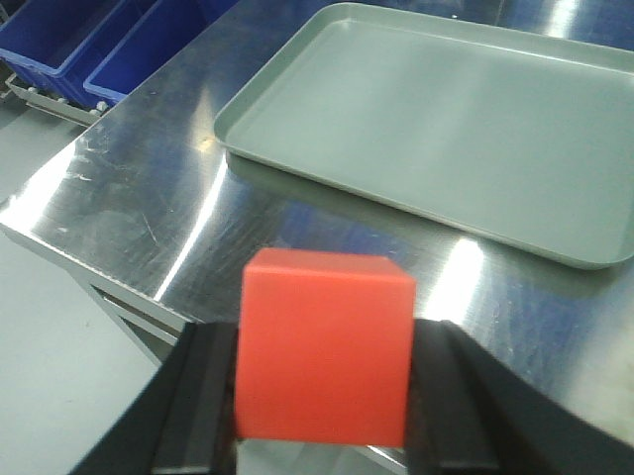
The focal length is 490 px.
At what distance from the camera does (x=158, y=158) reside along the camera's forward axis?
1.417 ft

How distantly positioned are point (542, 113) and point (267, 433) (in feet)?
1.250

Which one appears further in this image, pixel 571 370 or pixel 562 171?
pixel 562 171

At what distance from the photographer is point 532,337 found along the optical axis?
291 millimetres

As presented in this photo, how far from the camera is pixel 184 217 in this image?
38.7 cm

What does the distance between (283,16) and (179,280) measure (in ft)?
1.108

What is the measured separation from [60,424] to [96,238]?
0.843m

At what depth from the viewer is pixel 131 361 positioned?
1096 mm

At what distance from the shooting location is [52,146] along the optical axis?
1.529m

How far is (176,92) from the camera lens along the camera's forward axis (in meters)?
0.487

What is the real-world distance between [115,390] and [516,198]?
0.985 meters

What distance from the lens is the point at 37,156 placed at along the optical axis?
150.8 cm

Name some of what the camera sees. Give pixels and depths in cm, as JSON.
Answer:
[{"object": "red block", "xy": [325, 347], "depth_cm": 9.3}, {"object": "steel table", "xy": [149, 198], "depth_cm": 40.4}, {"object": "grey tray", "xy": [446, 109], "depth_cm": 41.4}]

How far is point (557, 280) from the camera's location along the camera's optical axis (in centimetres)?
31.1

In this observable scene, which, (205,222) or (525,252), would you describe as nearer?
(525,252)

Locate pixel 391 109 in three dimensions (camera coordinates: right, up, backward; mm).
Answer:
(66, 94, -421)

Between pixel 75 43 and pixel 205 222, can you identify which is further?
pixel 75 43

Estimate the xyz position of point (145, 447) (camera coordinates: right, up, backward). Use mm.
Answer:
(-24, -33, -73)
